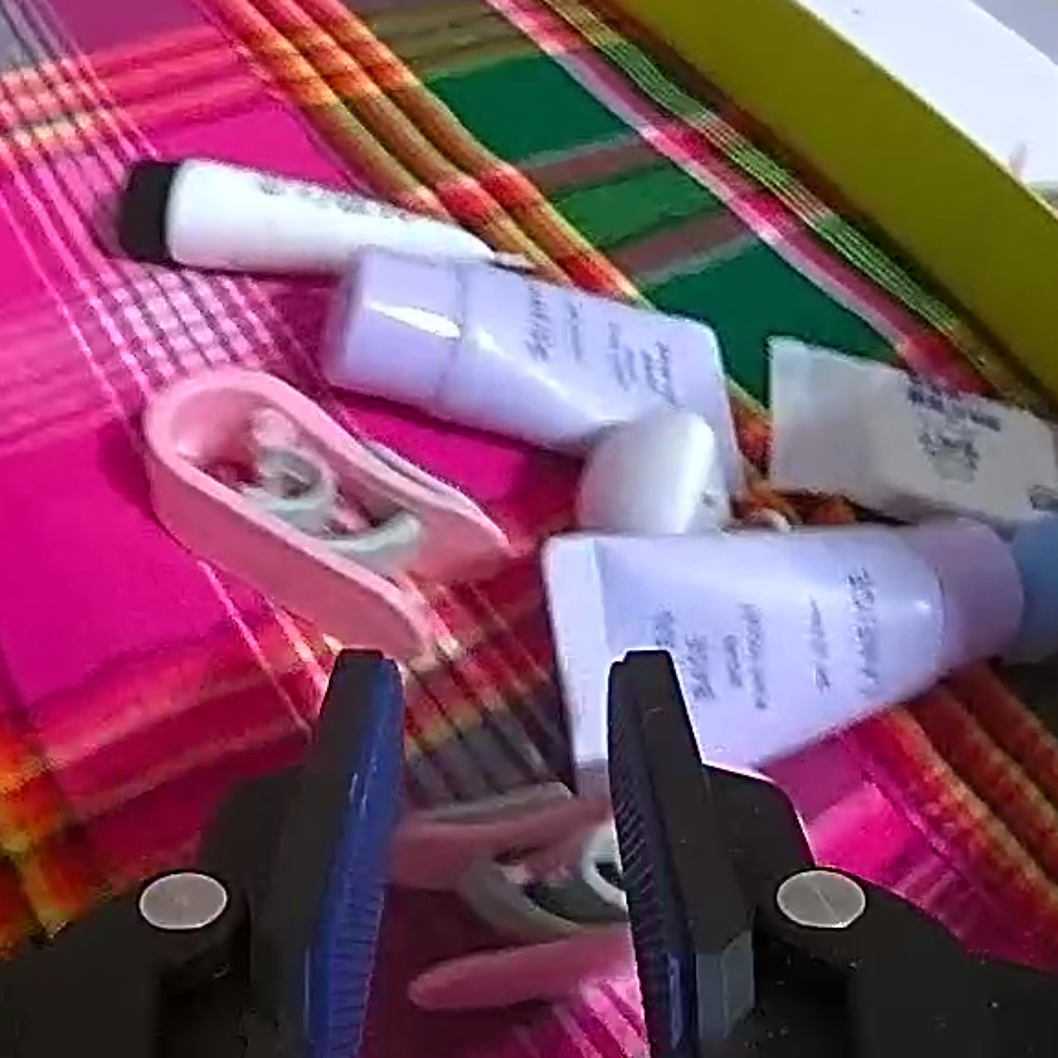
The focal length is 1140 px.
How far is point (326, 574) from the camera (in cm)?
14.1
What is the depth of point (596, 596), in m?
0.142
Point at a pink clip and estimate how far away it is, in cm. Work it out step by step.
Position in the image: (212, 425)
Opposite edges: (262, 590), (357, 438)
Size in the image = sqrt((357 - 262)**2 + (590 - 438)**2) = 179 px
True size ~ 2.4 cm
Distance from the camera = focal length * true size / size in the image = 1140 * 2.4 / 179 = 15.3 cm
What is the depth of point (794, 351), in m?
0.204
